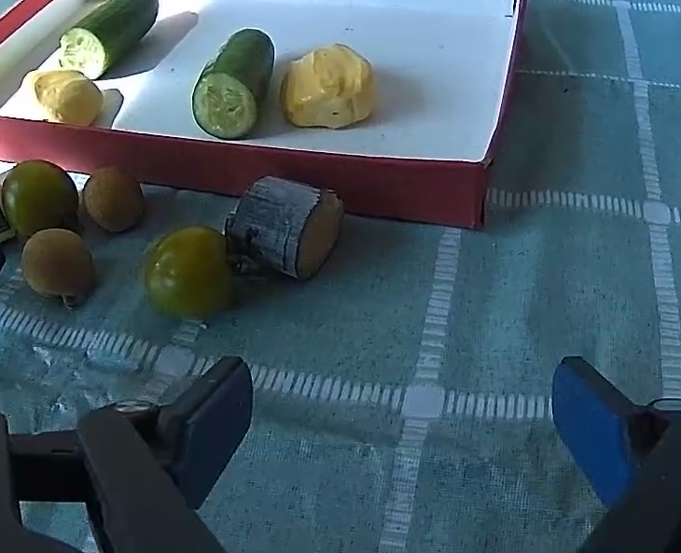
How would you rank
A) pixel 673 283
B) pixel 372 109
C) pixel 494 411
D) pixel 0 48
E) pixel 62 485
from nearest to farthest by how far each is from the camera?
pixel 62 485
pixel 494 411
pixel 673 283
pixel 372 109
pixel 0 48

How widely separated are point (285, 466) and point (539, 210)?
5.95 inches

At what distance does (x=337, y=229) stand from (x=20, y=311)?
13.5cm

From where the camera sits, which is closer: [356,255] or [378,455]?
[378,455]

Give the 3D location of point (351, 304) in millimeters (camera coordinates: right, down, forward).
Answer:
(4, 10, 262)

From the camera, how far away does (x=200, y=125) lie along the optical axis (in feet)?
1.076

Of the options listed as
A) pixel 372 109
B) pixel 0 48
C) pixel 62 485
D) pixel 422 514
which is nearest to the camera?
pixel 62 485

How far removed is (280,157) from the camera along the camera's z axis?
0.900ft

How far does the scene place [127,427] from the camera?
0.090 metres

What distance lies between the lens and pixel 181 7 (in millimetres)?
429

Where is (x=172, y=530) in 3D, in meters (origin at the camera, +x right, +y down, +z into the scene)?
(-0.018, 0.026, 0.068)

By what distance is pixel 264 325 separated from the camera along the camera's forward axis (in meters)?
0.259

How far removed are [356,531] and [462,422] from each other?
50 millimetres

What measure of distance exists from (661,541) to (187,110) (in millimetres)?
329

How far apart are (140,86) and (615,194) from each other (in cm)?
25.7

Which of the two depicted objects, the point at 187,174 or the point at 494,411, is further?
the point at 187,174

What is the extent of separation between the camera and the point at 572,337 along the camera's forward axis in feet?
0.794

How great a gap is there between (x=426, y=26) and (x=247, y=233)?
0.657 feet

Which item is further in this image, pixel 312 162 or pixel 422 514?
pixel 312 162

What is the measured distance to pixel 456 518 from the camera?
201 mm

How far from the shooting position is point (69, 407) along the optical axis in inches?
9.26

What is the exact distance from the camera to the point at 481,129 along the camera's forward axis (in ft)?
1.060

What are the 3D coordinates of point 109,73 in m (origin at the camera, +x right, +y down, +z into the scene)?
(-0.137, -0.116, 0.382)
